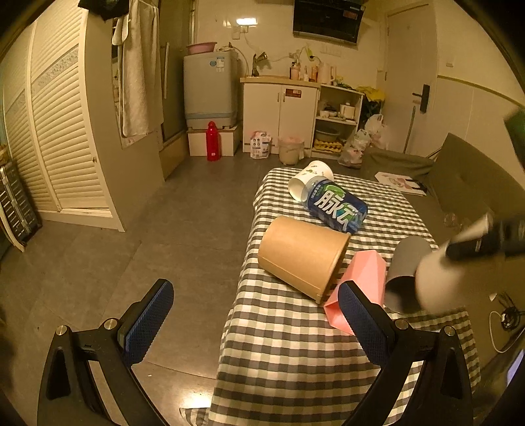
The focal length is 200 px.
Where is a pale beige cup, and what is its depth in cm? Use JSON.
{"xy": [303, 253], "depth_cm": 20.1}
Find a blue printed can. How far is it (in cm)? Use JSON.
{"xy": [327, 202], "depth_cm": 31.7}
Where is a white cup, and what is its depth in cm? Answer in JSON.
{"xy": [316, 167], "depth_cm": 39.0}
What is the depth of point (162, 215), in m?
1.188
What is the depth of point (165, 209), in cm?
123.5
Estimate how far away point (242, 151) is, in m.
2.076
